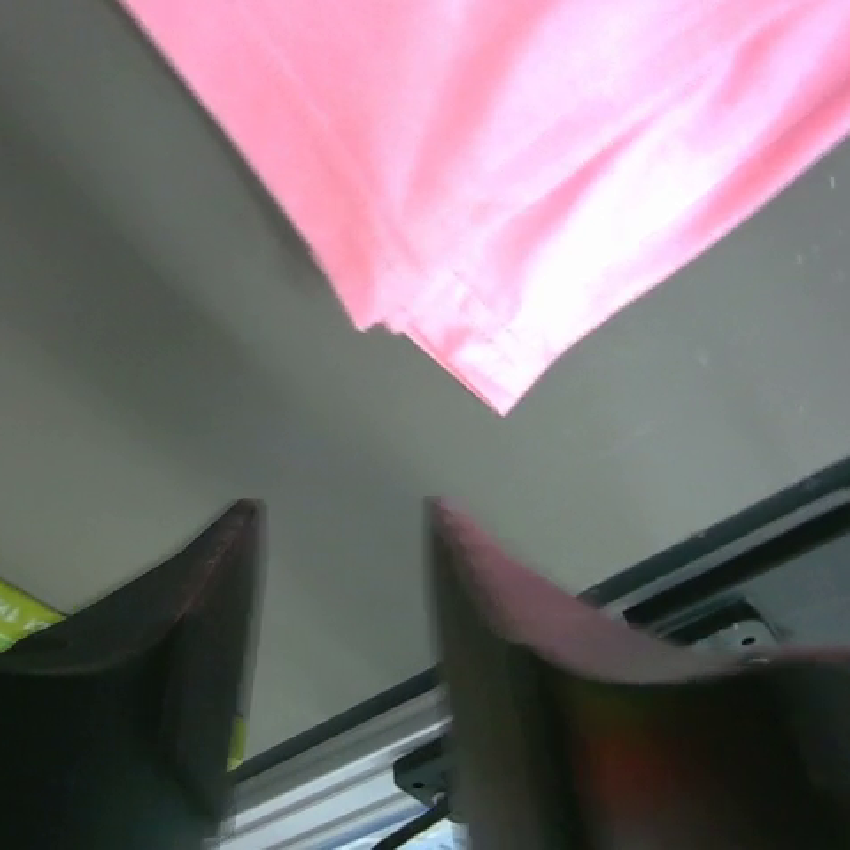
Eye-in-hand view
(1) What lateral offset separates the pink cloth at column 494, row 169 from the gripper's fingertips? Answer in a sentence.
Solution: The side-to-side move that centers the gripper on the pink cloth is 43 millimeters to the right.
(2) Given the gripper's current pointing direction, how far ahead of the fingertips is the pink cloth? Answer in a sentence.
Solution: Projected onto the approach axis, the distance from the fingertips to the pink cloth comes to 99 millimeters.
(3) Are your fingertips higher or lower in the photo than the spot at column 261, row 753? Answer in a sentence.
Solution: The fingertips are higher in the photo.
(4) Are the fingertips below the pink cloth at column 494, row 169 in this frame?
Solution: Yes.
